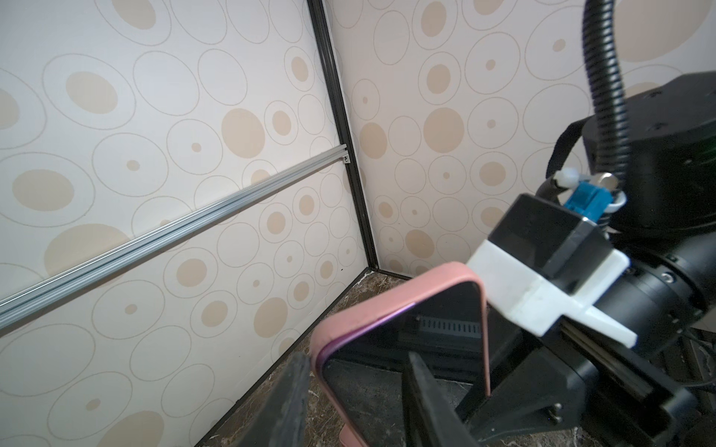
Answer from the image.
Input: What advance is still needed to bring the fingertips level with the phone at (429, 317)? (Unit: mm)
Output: 9 mm.
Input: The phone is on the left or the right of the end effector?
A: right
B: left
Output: A
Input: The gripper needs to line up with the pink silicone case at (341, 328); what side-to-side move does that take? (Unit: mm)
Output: 4 mm to the left.
